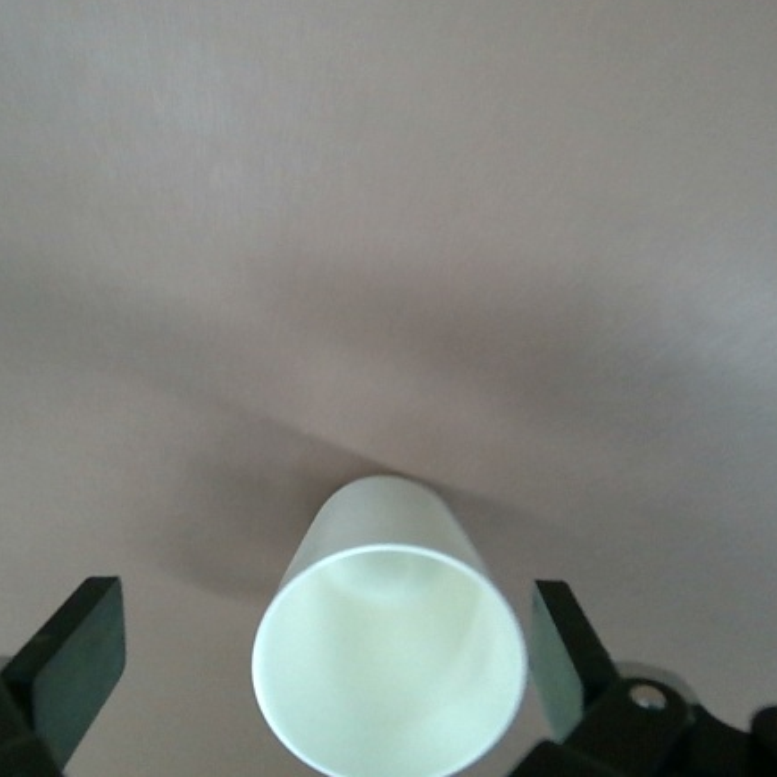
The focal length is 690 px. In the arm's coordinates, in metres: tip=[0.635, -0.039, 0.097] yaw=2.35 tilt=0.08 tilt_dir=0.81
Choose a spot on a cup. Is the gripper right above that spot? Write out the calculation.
Cup: pixel (409, 706)
Where the gripper would land: (334, 546)
Offset right in the picture ≈ 0.022 m
Offset up in the picture ≈ -0.053 m
Picture right, in the arm's axes = (cos(yaw), sin(yaw)) = (cos(2.35), sin(2.35)) = (-0.703, 0.711)
Picture up, in the arm's axes = (-sin(yaw), cos(yaw)) = (-0.711, -0.703)
Move = offset right × picture right + offset up × picture up = 0.022 × (-0.703, 0.711) + (-0.053) × (-0.711, -0.703) = (0.022, 0.053) m
New position = tip + move = (0.635, -0.039) + (0.022, 0.053) = (0.657, 0.014) m
Length of the move = √(0.022² + 0.053²) = 0.057 m
Lined up (within 0.02 m)? 0.057 ≥ 0.02, so no
